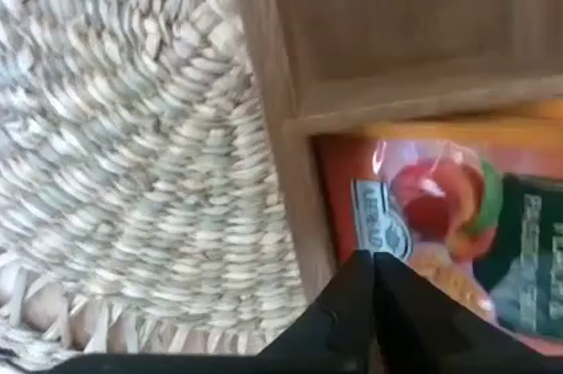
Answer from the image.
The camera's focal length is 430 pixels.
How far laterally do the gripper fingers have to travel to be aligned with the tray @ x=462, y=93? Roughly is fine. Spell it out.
right twenty millimetres

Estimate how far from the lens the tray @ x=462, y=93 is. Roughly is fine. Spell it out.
one hundred one millimetres

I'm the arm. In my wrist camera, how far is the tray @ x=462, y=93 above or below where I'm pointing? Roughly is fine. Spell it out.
up forty-one millimetres

